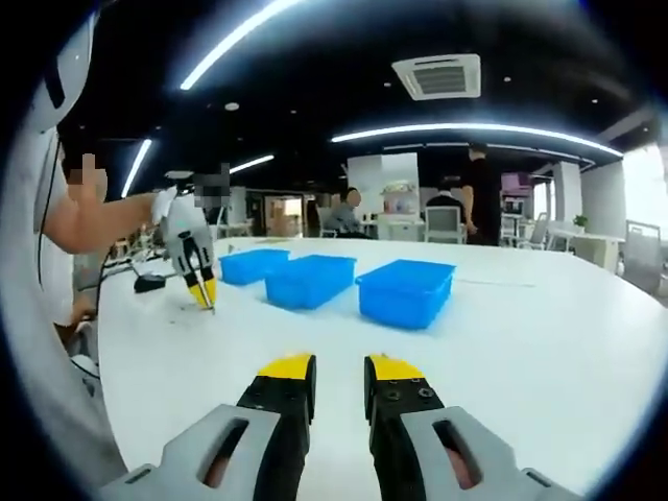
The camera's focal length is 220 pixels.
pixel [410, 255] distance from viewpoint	29.3 inches
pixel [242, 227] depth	174.4 inches
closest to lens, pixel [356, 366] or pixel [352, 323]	Pixel [356, 366]
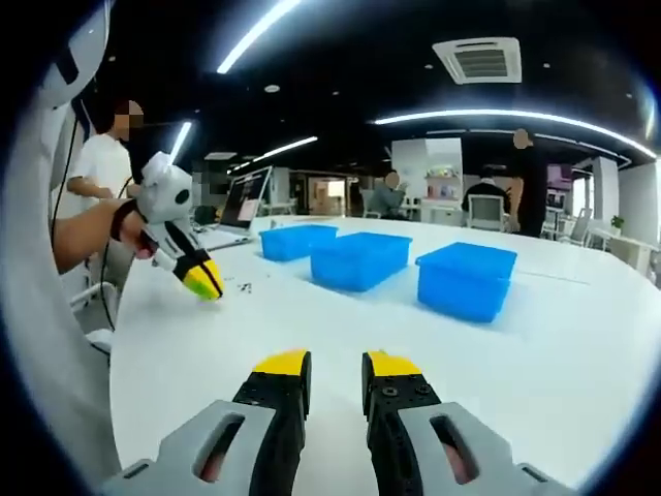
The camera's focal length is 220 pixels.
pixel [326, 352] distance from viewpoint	7.0 inches
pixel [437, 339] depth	7.2 inches
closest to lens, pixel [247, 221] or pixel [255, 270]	Pixel [255, 270]
